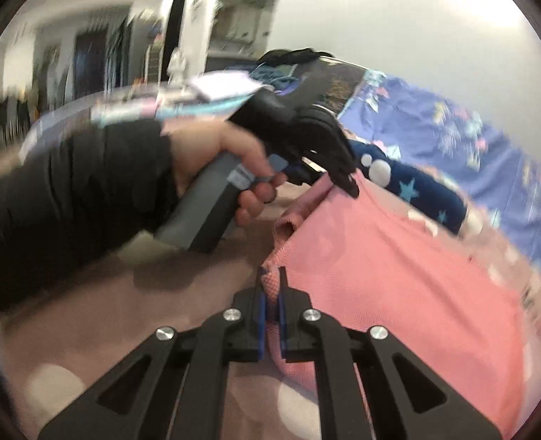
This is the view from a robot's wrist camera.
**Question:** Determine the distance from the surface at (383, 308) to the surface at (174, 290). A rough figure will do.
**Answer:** 17 centimeters or so.

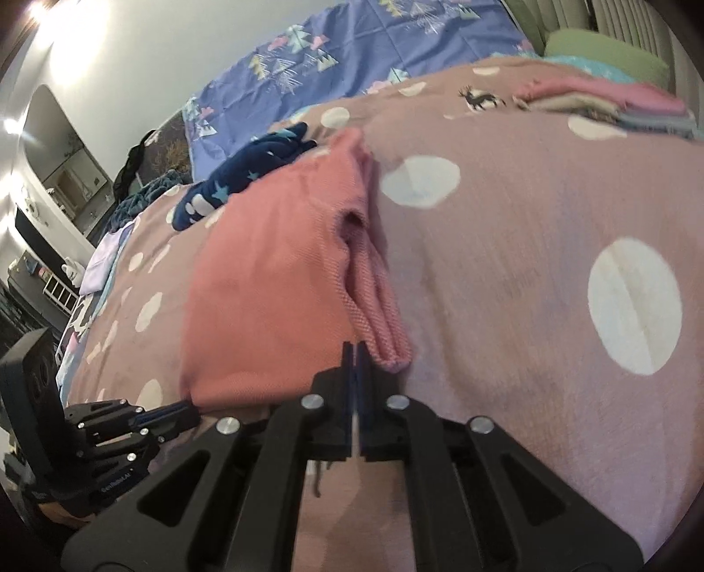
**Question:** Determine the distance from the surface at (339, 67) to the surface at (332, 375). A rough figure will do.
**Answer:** 106 centimeters or so.

